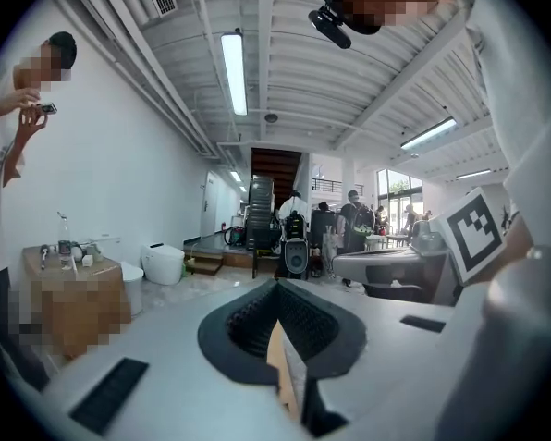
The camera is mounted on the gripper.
Estimate the distance between the camera and point (147, 170). Answer in cm. A rough figure will do. ~146 cm.
For this image, is the camera closer to point (320, 236) or not, when compared with point (297, 127)? (yes/no) No.
Hey, which is nearer the camera, point (183, 189) or point (161, 135)? Point (161, 135).
How far off is point (187, 250) from whoever took this picture? Answer in cm. A rough figure will do. ~261 cm.
Where along the depth axis is point (285, 243), counting from the camera? Answer in cm. A rough figure will do. ~206 cm.
